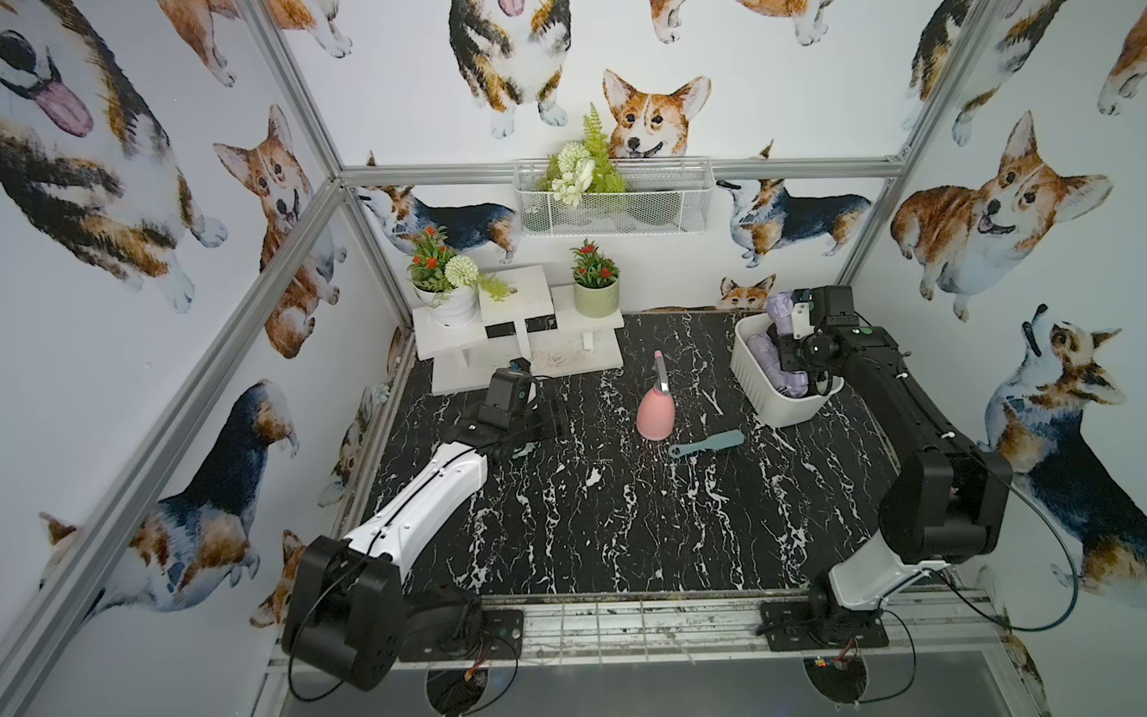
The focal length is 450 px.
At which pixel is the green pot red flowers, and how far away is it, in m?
(596, 278), 0.926 m
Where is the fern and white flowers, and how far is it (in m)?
(579, 169), 0.805 m
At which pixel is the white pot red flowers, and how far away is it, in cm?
(448, 285), 89.8 cm
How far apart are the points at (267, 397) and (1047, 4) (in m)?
1.362
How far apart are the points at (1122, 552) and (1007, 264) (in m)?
0.440
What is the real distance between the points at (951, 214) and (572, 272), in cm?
75.4
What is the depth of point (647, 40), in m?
0.786
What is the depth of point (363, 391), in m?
1.059
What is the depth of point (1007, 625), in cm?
74.9
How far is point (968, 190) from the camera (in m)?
0.822
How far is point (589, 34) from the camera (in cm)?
78.5
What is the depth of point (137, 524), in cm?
49.0
